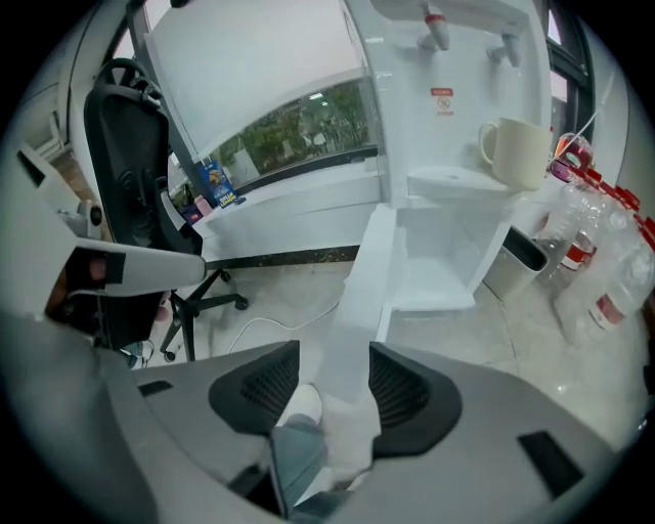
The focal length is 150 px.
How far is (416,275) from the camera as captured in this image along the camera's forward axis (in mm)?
516

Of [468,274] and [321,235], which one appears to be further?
[321,235]

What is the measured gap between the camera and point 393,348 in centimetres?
9.1

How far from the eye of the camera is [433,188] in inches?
7.56

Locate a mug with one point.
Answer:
(514, 153)

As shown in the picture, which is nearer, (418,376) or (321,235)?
(418,376)

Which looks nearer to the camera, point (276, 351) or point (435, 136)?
point (276, 351)

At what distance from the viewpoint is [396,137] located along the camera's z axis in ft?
0.539

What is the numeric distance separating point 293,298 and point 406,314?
19.12 inches

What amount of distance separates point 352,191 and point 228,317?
86.2 cm

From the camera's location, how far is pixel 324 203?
1.845 feet

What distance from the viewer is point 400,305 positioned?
0.474 metres

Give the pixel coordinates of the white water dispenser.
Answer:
(450, 93)

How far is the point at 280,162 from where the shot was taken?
0.820 metres

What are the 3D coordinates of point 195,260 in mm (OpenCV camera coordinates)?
(-105, -3, 99)

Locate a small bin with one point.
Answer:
(517, 261)

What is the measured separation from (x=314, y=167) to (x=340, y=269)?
543 mm

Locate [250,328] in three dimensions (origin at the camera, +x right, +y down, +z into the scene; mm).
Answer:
(-375, 297, 650)

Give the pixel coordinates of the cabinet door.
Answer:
[368, 277]

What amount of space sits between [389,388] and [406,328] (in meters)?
0.474

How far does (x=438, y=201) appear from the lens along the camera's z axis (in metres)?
0.209
